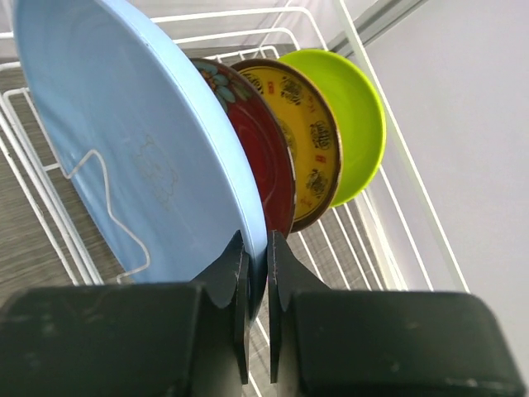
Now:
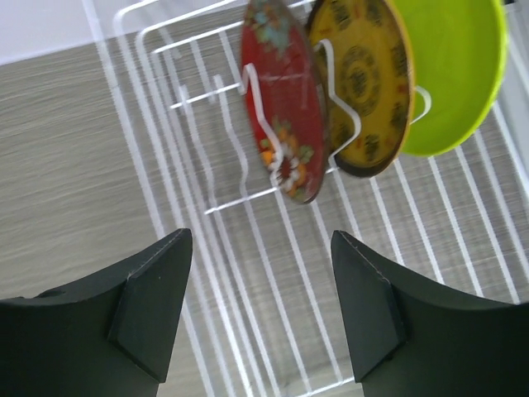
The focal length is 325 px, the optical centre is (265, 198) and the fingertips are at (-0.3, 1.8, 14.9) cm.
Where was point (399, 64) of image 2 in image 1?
[317, 138]
